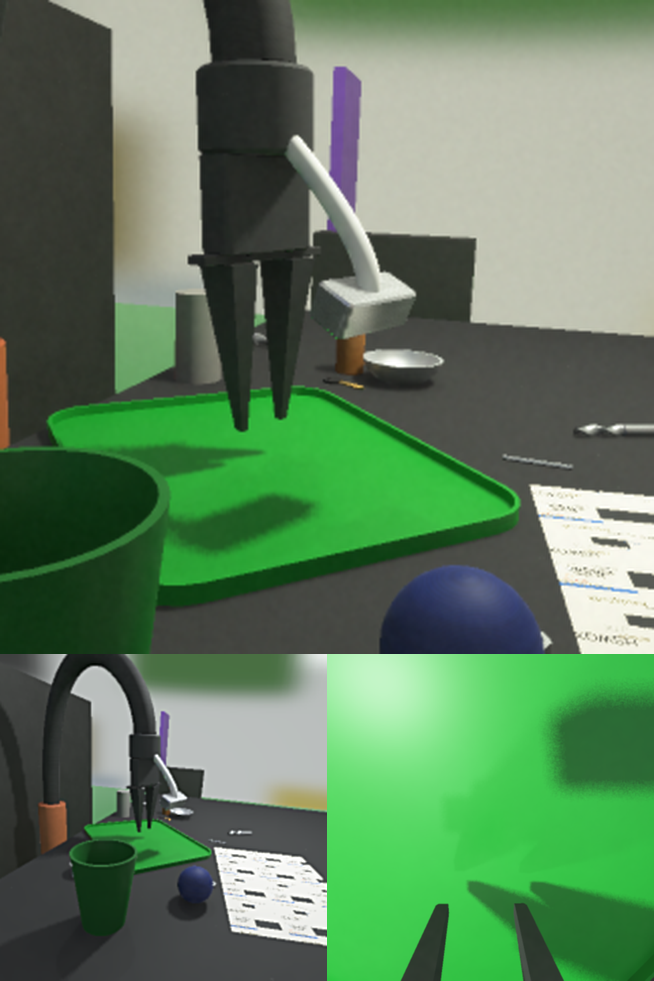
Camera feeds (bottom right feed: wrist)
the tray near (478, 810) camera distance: 11.5cm
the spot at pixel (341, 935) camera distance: 15.2cm
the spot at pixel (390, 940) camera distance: 15.4cm
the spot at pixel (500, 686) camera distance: 9.3cm
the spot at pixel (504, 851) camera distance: 12.5cm
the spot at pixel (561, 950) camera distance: 15.6cm
